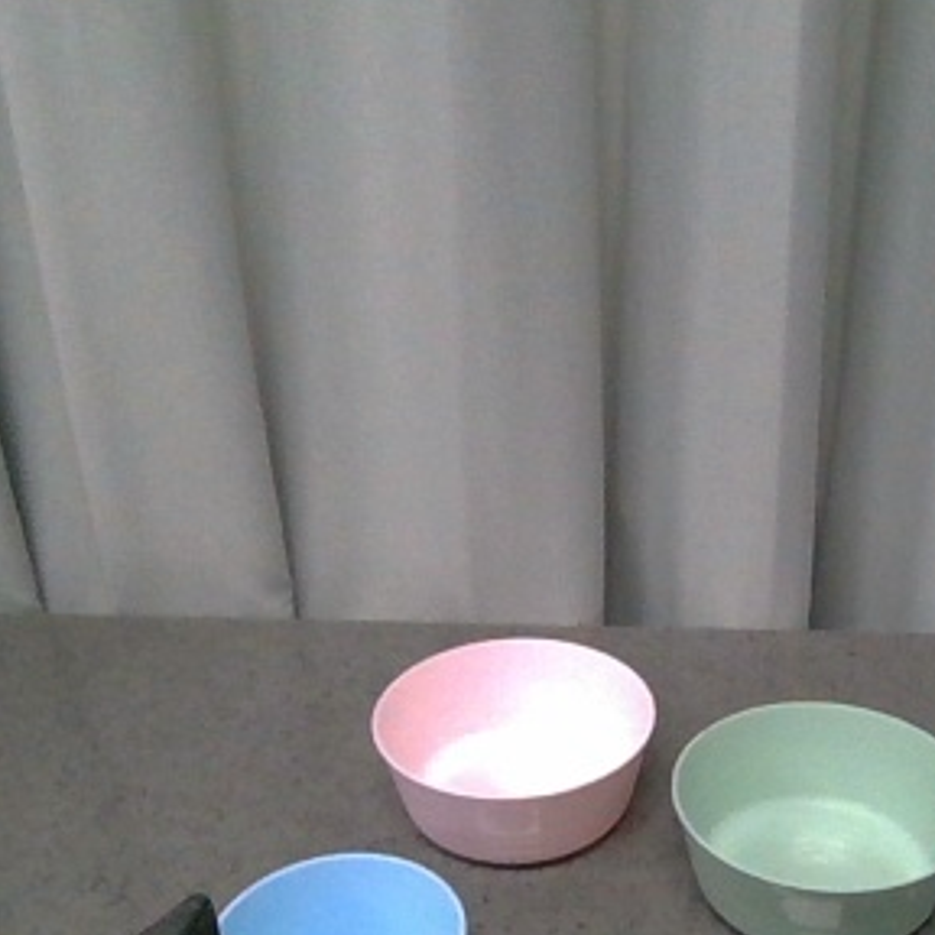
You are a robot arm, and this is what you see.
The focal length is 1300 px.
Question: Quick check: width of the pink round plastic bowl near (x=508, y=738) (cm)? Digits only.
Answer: 11.3

